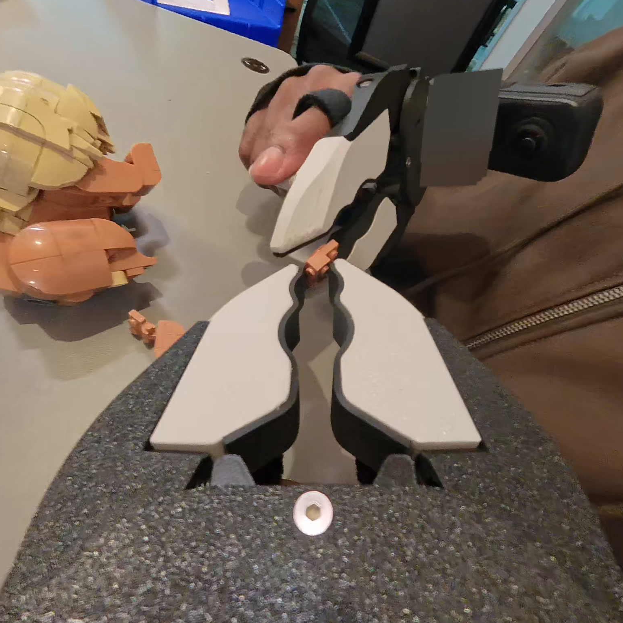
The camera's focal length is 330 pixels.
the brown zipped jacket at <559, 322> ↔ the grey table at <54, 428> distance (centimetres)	26.4
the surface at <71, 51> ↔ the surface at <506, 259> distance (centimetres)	40.2
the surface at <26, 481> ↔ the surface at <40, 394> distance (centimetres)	3.5
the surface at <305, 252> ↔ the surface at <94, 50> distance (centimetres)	28.3
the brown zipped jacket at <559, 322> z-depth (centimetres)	19.1
